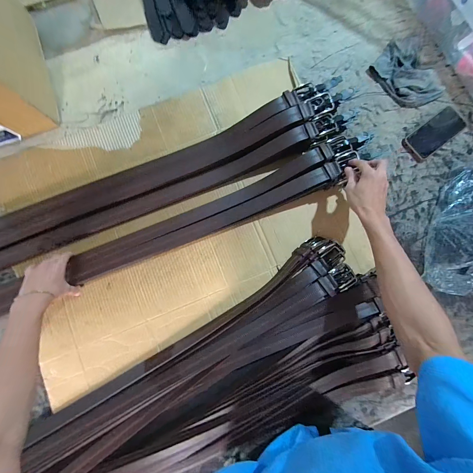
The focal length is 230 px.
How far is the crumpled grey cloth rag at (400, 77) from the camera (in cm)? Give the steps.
Opposite edges: (388, 43), (425, 105)
True span ≈ 19.5 cm
Apparent span = sqrt((425 - 388)^2 + (105 - 43)^2) = 72 px
Distance = focal length * true span / apparent span = 230 * 19.5 / 72 = 62.3 cm
